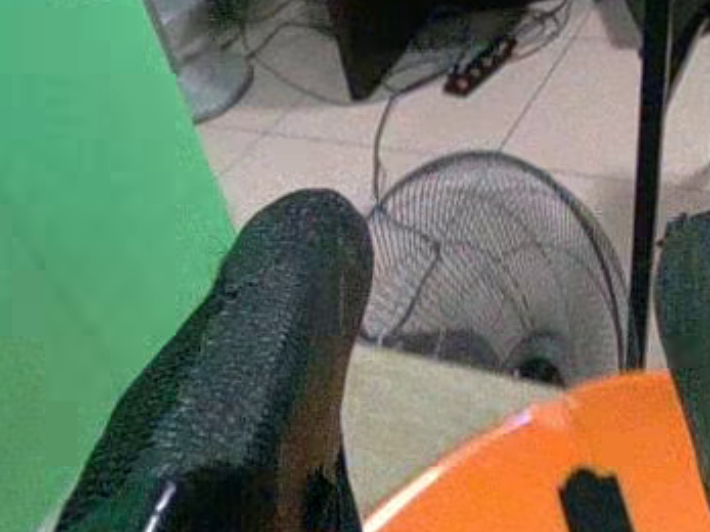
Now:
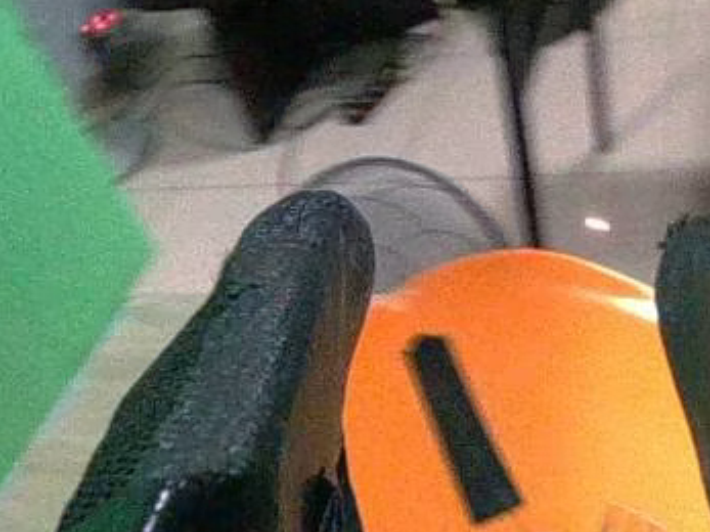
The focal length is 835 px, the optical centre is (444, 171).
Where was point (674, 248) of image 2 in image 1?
on the gripper
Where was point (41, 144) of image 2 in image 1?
[134, 123]
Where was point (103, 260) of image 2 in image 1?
[187, 269]
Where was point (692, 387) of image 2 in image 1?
on the gripper
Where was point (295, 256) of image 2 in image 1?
on the gripper
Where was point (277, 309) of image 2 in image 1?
on the gripper
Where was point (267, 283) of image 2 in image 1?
on the gripper
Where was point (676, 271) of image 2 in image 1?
on the gripper
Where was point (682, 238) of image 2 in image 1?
on the gripper
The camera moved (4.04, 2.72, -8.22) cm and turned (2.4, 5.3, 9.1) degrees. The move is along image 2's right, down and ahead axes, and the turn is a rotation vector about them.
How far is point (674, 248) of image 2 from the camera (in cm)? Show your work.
Same point in image 1: it moves with the camera, so can't triangulate
Depth by eye ≈ 9.6 cm
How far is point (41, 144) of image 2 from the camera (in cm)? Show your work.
Same point in image 1: (134, 123)
Lens distortion: small
With the camera's turn undone = (134, 123) rotated by (-2.4, -5.3, -9.1) degrees = (42, 215)
Shift in y = 215 - 144 = 71 px
Pixels from centre = 215 - 171 = 44 px
Depth = (focal length · move down - pixels from centre · move ahead) / shift = (835 · 2.72 - 44 · (-8.22)) / 71 = (2271.2 - (-361.68)) / 71 = 2632.88 / 71 = 37.1 cm
